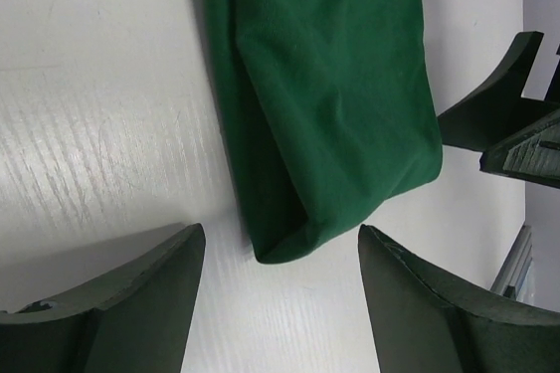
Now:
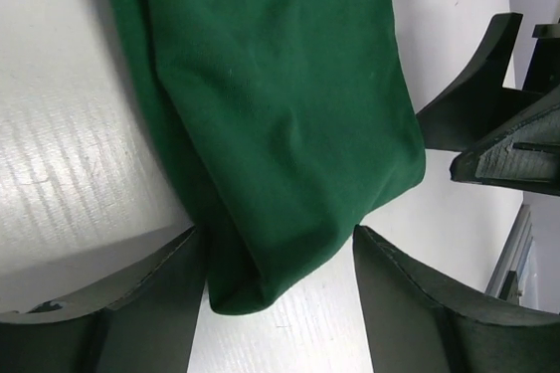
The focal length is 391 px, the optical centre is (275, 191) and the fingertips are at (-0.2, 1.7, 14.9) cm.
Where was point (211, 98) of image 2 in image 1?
[277, 68]
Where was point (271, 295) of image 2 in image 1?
[314, 242]
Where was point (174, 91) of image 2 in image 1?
[249, 57]
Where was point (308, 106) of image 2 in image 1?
[347, 91]
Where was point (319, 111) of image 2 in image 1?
[356, 97]
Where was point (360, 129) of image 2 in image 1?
[389, 118]
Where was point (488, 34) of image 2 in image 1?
[512, 48]
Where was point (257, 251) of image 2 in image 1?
[305, 199]
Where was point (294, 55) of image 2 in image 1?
[341, 44]
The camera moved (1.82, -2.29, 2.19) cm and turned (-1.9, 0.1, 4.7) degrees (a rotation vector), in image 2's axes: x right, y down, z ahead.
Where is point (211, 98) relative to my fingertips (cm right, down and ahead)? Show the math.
In image 1: (277, 68)
Lens distortion: small
With the camera's turn undone = (277, 68) rotated by (1.9, -0.1, -4.7) degrees = (266, 54)
Shift in x = 266 - 211 = 55 px
Pixels from centre = 266 - 275 = -9 px
Depth = (focal length * move right - pixels from centre * move ahead) / shift = (391 * 1.82 - (-9) * 2.19) / 55 = (711.62 - (-19.71)) / 55 = 731.33 / 55 = 13.3 cm
Right of the camera = (x - centre x) * depth / focal length = (211 - 275) * 13.3 / 391 = -2.2 cm
Down from the camera = (y - centre y) * depth / focal length = (98 - 191) * 13.3 / 391 = -3.2 cm
From the fingertips = (right, down, depth) - fingertips = (-2.2, -3.2, 13.3) - (-0.2, 1.7, 14.9) = (-2.0, -4.9, -1.6) cm
If I closed now, would that point be between the fingertips? no
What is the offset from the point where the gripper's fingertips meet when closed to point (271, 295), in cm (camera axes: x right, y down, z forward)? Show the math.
In image 1: (314, 242)
Lens distortion: small
With the camera's turn undone = (314, 242) rotated by (1.9, -0.1, -4.7) degrees = (317, 226)
Shift in y = 226 - 295 = -69 px
Pixels from centre = 226 - 191 = 35 px
Depth = (focal length * move down - pixels from centre * move ahead) / shift = (391 * (-2.29) - 35 * 2.19) / (-69) = (-895.39 - 76.65) / (-69) = -972.04 / (-69) = 14.1 cm
Right of the camera = (x - centre x) * depth / focal length = (271 - 275) * 14.1 / 391 = -0.1 cm
Down from the camera = (y - centre y) * depth / focal length = (295 - 191) * 14.1 / 391 = 3.8 cm
From the fingertips = (right, down, depth) - fingertips = (-0.1, 3.8, 14.1) - (-0.2, 1.7, 14.9) = (0.1, 2.1, -0.8) cm
If I closed now, would that point be between the fingertips? yes
